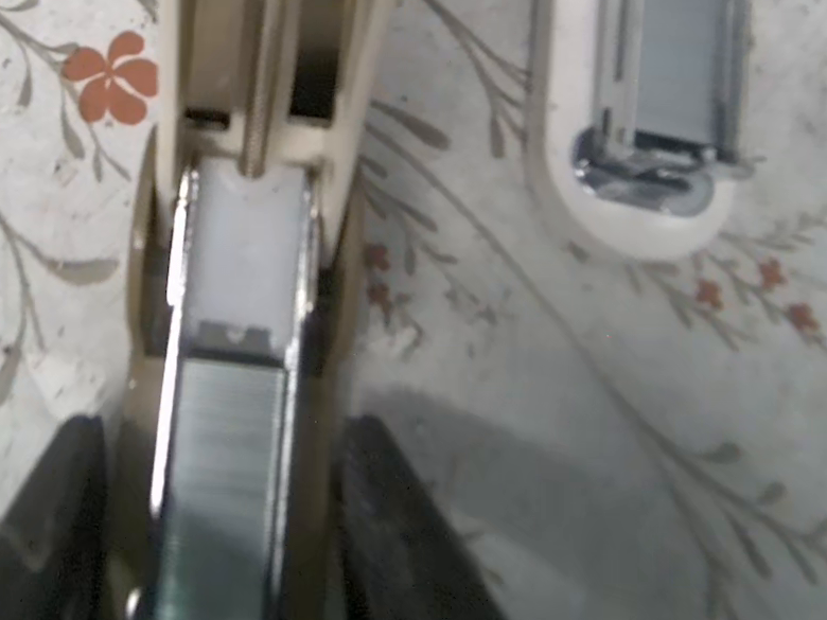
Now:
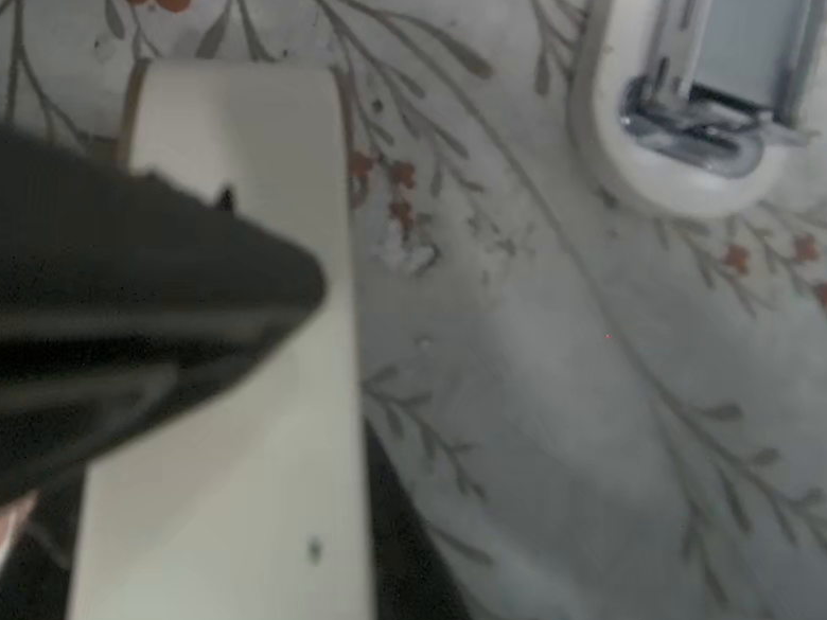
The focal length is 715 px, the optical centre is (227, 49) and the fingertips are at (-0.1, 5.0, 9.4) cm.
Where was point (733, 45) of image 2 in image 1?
[667, 88]
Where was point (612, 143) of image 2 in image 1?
[571, 198]
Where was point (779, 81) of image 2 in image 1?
[716, 117]
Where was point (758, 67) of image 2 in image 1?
[694, 107]
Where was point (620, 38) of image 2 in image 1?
[563, 94]
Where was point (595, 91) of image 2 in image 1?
[548, 148]
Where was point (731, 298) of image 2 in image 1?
[709, 334]
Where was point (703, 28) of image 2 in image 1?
[637, 76]
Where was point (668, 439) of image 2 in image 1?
[674, 491]
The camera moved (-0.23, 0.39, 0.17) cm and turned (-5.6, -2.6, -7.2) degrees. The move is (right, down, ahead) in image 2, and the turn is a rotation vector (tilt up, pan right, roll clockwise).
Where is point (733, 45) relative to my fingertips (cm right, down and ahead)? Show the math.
In image 1: (667, 88)
Lens distortion: small
Without the rotation = (667, 88) rotated by (5.6, 2.6, 7.2) degrees = (707, 77)
Disparity in y = 77 - 45 = 32 px
Pixels from centre = 77 - 49 = 28 px
Depth = (focal length * move down - pixels from centre * move ahead) / disparity = (715 * 0.39 - 28 * 0.17) / 32 = (278.85 - 4.76) / 32 = 274.09 / 32 = 8.6 cm
Right of the camera = (x - centre x) * depth / focal length = (733 - 227) * 8.6 / 715 = 6.1 cm
Down from the camera = (y - centre y) * depth / focal length = (45 - 49) * 8.6 / 715 = 0.0 cm
Offset = (right, down, depth) - fingertips = (6.1, 0.0, 8.6) - (-0.1, 5.0, 9.4) = (6.2, -5.0, -0.8) cm
Between the fingers? no
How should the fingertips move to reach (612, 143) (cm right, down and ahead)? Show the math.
In image 1: (571, 198)
Lens distortion: small, but non-square pixels can throw off triangulation
Estimated depth: about 9.8 cm
Right of the camera = (x - centre x) * depth / focal length = (612 - 227) * 9.8 / 715 = 5.3 cm
Down from the camera = (y - centre y) * depth / focal length = (143 - 49) * 9.8 / 715 = 1.3 cm
Offset = (right, down, depth) - fingertips = (5.3, 1.3, 9.8) - (-0.1, 5.0, 9.4) = (5.4, -3.7, 0.4) cm
Between the fingers? no
